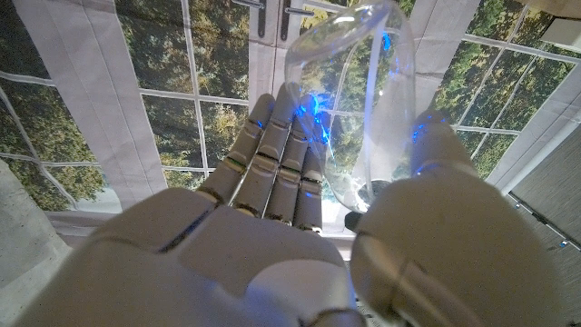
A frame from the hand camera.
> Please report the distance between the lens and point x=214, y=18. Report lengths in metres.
about 0.388 m
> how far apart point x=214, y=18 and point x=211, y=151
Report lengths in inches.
about 11.3 in
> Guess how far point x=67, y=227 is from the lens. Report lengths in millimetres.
about 665 mm
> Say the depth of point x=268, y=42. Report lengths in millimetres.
about 421 mm
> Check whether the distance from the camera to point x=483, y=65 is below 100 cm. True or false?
true
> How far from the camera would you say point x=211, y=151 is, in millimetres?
about 556 mm
